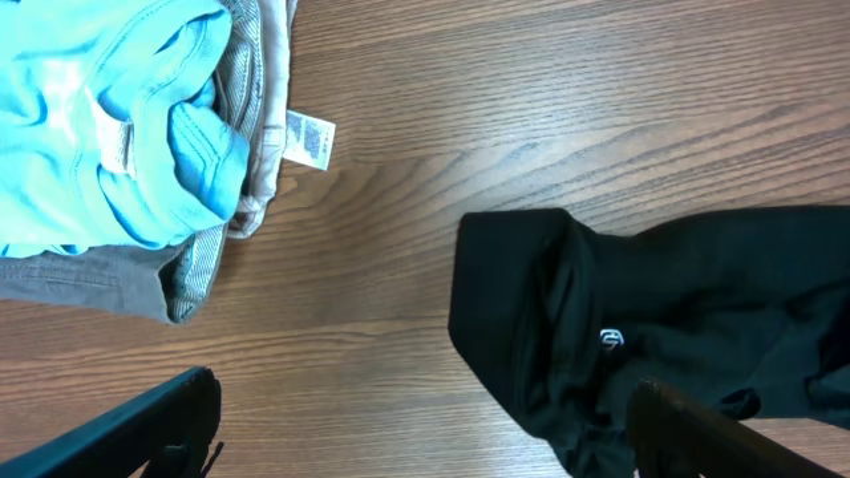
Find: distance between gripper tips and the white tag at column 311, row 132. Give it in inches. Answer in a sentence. The gap from the gripper tips to the white tag at column 311, row 132 is around 10.8 inches.
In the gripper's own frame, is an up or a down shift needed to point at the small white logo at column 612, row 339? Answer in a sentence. In gripper coordinates, the vertical direction toward the small white logo at column 612, row 339 is down.
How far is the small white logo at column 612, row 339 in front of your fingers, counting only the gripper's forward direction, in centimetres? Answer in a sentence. Measured along the approach axis, the fingertips are short of the small white logo at column 612, row 339 by 14.4 centimetres.
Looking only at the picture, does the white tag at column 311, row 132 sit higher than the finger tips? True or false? True.
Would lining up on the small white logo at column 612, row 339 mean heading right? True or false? true
